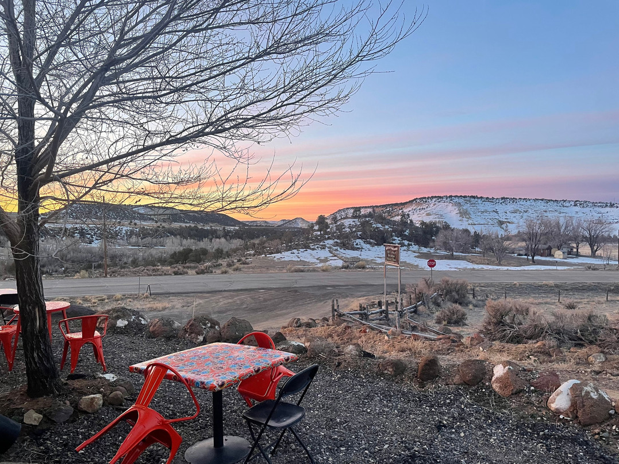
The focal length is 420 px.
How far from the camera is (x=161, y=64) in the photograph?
401cm

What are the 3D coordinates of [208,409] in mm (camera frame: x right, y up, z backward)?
(-1063, -1870, -4444)

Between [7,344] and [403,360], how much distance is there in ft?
16.7

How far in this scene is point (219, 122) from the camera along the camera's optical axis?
3986 mm

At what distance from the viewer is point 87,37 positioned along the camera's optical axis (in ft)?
11.3

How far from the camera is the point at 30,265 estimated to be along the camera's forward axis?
12.8 feet

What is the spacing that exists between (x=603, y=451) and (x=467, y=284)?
19.6 metres

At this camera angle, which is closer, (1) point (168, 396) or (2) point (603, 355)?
(1) point (168, 396)

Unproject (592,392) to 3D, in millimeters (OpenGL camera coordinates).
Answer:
(2814, -1599, -4213)

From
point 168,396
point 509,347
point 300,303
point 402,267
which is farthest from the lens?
point 402,267

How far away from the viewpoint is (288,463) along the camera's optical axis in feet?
11.3

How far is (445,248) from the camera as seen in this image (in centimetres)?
5711

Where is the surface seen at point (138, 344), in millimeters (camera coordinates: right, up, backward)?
(-2899, -1909, -7181)

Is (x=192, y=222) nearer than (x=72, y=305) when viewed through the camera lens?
Yes

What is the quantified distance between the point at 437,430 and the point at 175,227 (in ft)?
12.3

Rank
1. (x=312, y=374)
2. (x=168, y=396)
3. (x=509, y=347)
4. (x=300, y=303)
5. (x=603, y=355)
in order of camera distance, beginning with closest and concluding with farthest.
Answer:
(x=312, y=374)
(x=168, y=396)
(x=603, y=355)
(x=509, y=347)
(x=300, y=303)

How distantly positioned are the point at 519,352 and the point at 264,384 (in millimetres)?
6449

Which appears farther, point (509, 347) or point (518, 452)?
point (509, 347)

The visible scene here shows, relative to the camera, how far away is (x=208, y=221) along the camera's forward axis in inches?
184

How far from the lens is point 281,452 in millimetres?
3609

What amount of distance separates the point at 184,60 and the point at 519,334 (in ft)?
35.7

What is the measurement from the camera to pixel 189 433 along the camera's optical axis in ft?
12.7

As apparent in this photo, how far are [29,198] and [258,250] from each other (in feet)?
146
